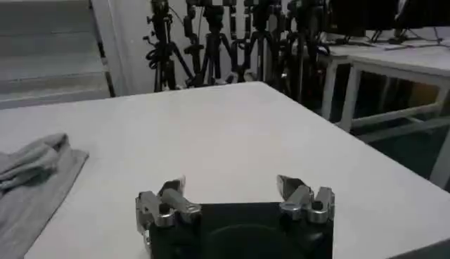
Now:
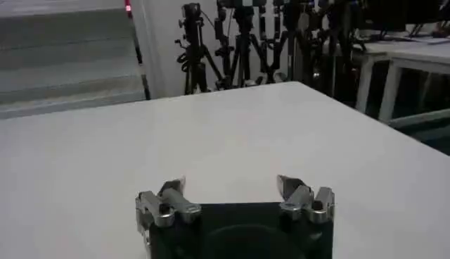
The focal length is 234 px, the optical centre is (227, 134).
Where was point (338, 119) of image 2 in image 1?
[294, 119]
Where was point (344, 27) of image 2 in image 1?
[310, 30]
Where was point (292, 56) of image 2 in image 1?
[262, 56]
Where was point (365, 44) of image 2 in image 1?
[330, 47]
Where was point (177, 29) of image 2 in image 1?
[145, 26]
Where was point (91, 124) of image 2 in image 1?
[43, 122]
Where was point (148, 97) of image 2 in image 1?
[112, 95]
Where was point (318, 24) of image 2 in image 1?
[287, 26]
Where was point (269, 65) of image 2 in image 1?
[240, 64]
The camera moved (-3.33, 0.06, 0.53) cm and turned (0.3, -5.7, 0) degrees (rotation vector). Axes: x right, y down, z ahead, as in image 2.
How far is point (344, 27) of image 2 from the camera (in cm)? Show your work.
Same point in image 1: (310, 30)
Lens distortion: small
With the camera's turn undone = (310, 30) rotated by (-0.3, 5.7, 0) degrees = (337, 27)
Shift in x = 337 - 344 = -7 px, too small to triangulate
Depth by eye ~ 132.2 cm
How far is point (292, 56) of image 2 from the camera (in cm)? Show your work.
Same point in image 1: (262, 56)
Lens distortion: small
With the camera's turn undone = (262, 56) rotated by (-0.3, 5.7, 0) degrees = (286, 56)
Shift in x = 286 - 292 = -6 px, too small to triangulate
Depth by eye ~ 124.2 cm
